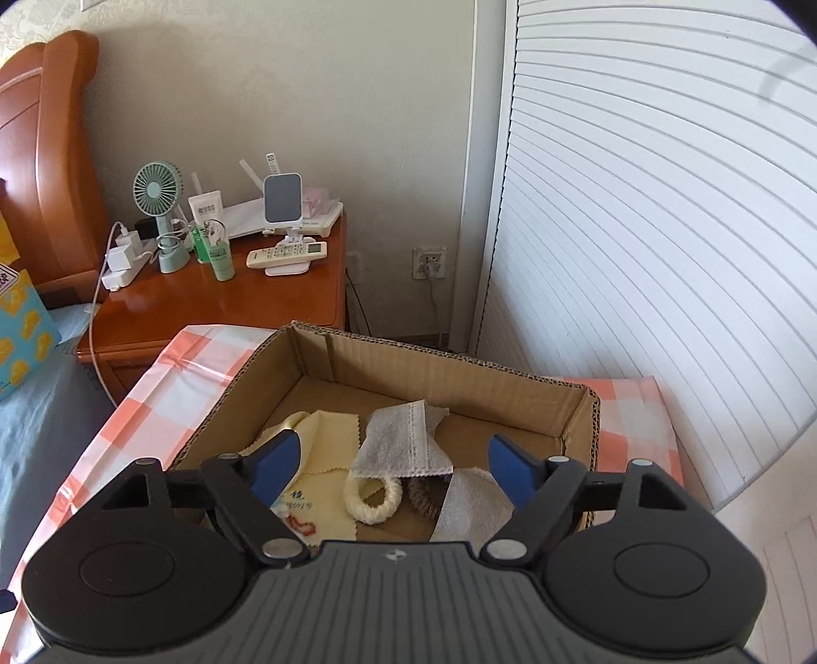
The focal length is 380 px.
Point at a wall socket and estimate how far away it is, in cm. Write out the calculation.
Location: (424, 254)
Edges: (412, 263), (446, 263)
Size in pixels = 446 - 412 = 34 px
Real size: about 8.3 cm
Depth = focal length * real size / size in pixels = 380 * 8.3 / 34 = 92.8 cm
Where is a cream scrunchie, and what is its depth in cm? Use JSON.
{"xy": [361, 513], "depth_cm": 23.5}
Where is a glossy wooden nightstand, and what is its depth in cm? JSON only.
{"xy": [134, 324], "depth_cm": 51.4}
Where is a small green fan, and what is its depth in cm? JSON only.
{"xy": [157, 183], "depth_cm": 52.6}
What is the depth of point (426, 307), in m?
1.022
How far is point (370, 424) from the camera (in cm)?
27.0
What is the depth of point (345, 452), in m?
0.276
